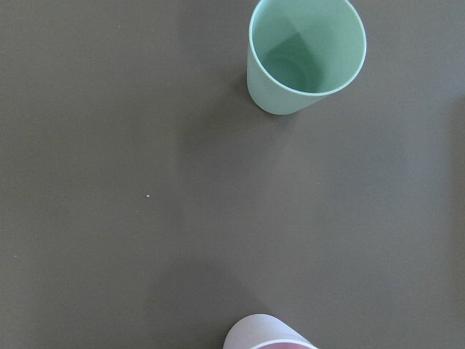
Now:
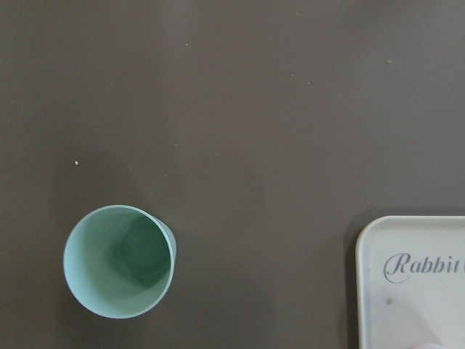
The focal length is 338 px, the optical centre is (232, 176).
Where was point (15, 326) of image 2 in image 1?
[137, 152]
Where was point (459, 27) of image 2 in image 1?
out of view
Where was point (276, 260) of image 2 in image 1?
[414, 109]
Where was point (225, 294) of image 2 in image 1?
[362, 138]
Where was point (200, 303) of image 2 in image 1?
[337, 145]
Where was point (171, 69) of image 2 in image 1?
out of view
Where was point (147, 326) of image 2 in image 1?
[281, 164]
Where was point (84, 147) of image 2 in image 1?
out of view
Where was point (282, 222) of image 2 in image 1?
[420, 72]
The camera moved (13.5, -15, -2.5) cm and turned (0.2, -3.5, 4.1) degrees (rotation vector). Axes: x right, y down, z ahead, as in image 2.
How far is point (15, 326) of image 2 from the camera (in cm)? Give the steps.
In image 1: (137, 152)
Lens distortion: small
Corrected for the turn = (137, 152) rotated by (-0.2, 3.5, -4.1) degrees = (158, 160)
Parallax in y = 160 − 326 = -166 px
Pixels from centre = 160 − 176 = -16 px
Depth = (focal length × move down − pixels from centre × move ahead) ÷ parallax = (338 × (-15) − (-16) × (-2.5)) ÷ (-166) = (-5070 − 40) ÷ (-166) = -5110 ÷ (-166) = 30.8 cm
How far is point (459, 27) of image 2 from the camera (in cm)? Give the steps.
In image 1: out of view, so can't triangulate
Depth by eye ≈ 34.6 cm
